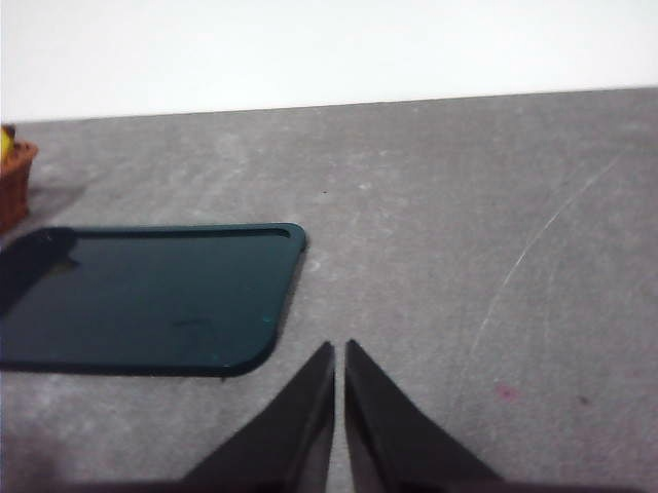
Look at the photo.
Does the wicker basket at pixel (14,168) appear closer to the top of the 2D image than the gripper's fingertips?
yes
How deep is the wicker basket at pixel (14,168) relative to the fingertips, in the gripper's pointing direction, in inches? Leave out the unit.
13
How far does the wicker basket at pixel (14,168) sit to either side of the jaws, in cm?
left: 30
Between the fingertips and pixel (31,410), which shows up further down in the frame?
pixel (31,410)
